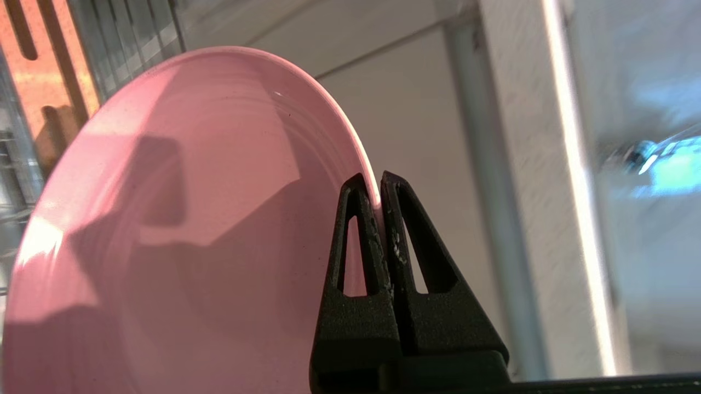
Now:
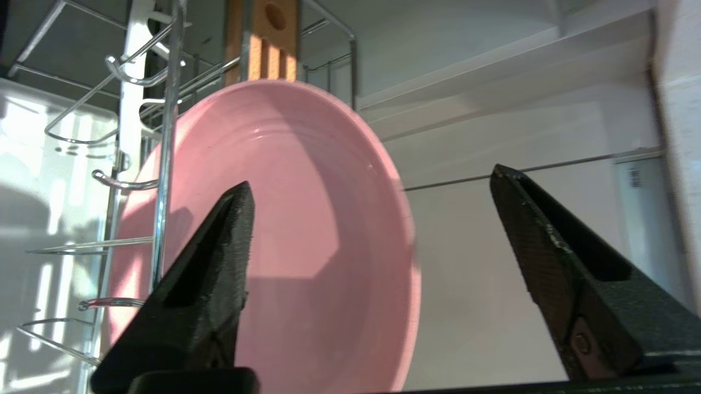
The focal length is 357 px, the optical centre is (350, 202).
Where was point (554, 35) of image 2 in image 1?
out of view
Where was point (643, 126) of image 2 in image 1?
out of view
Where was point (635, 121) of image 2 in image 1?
out of view
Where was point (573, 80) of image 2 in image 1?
out of view
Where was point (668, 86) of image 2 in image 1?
out of view
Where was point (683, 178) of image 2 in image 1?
[488, 42]
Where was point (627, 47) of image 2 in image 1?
out of view
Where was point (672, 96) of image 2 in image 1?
out of view
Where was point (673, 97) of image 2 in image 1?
out of view
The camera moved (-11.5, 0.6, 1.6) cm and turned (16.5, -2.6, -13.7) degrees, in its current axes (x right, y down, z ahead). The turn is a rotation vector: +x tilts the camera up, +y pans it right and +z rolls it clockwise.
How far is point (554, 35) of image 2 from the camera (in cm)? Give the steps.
In image 1: out of view, so can't triangulate
Depth by eye ≈ 27.8 cm
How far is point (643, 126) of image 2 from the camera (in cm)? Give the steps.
In image 1: out of view, so can't triangulate
Depth by eye ≈ 29.4 cm
